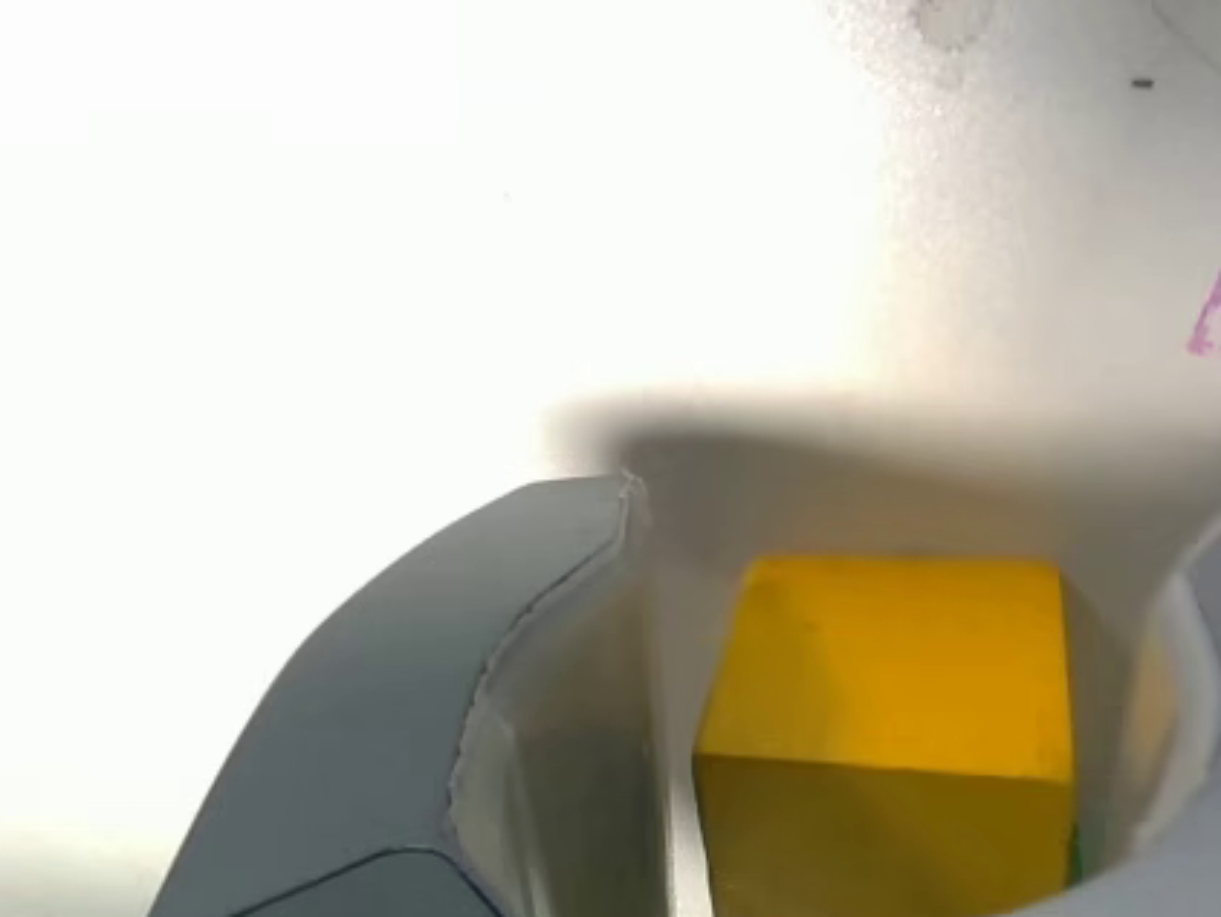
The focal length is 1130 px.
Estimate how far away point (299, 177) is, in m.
0.14
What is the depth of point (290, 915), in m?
0.07
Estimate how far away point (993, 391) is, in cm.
13.4
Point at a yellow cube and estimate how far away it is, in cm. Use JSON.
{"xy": [883, 756], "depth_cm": 11.8}
